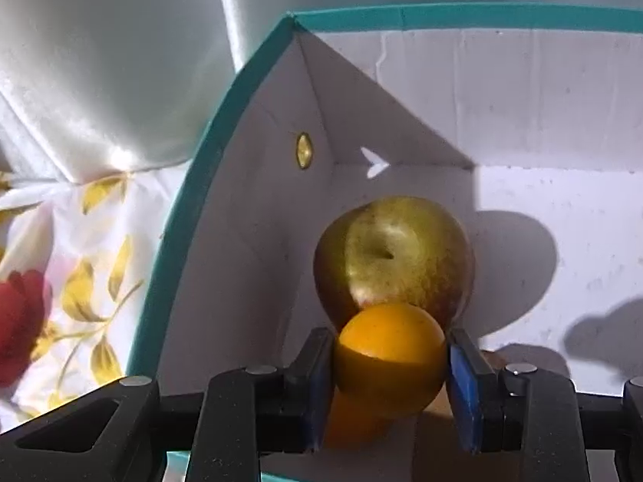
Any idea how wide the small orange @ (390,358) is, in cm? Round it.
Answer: 3
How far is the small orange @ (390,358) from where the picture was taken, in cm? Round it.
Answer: 13
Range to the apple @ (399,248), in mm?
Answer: 233
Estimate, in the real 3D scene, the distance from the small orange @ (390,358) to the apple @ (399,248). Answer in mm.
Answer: 106
